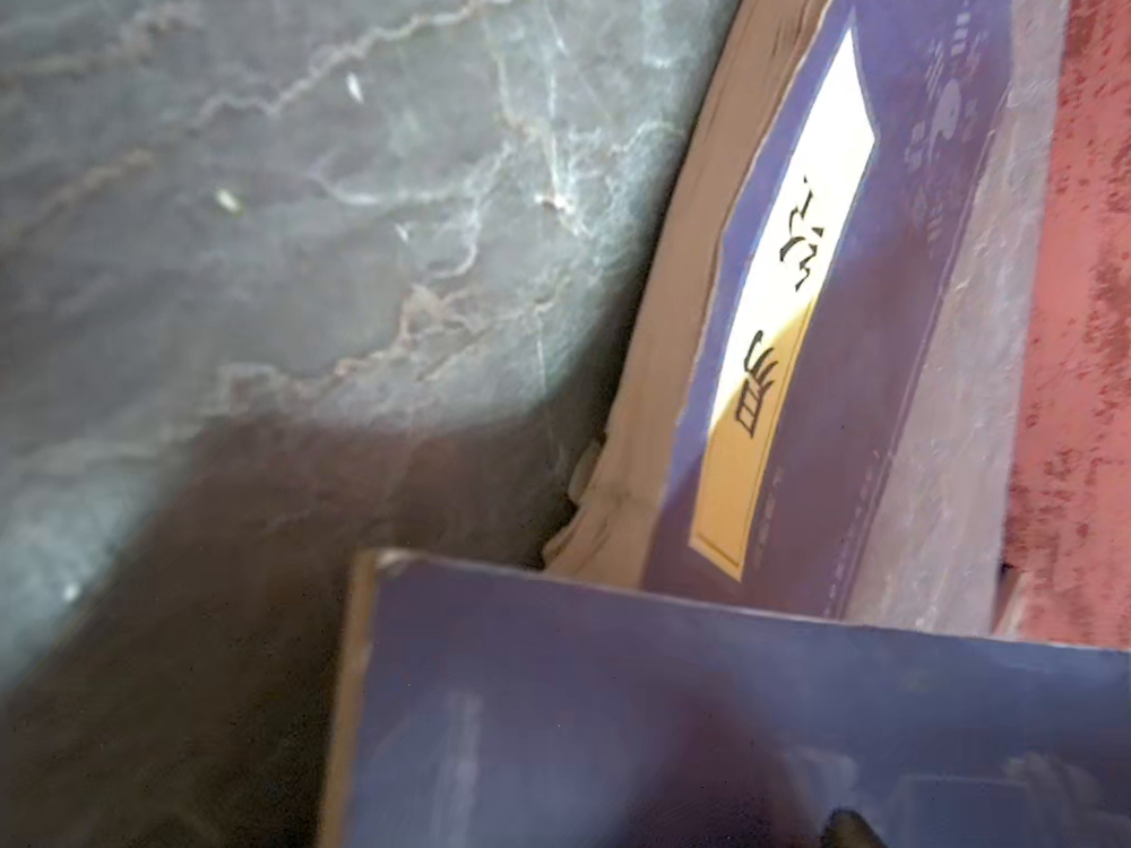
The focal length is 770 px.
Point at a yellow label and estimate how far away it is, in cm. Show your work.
Location: (784, 279)
Edges: (703, 554), (856, 55)
Apparent size = √((856 − 703)² + (554 − 55)²) = 522 px
True size ≈ 9.7 cm
Depth = focal length × true size / apparent size = 770 × 9.7 / 522 = 14.3 cm
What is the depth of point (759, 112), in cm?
12.7
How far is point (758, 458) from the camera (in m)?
0.15
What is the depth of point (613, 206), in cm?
11.7
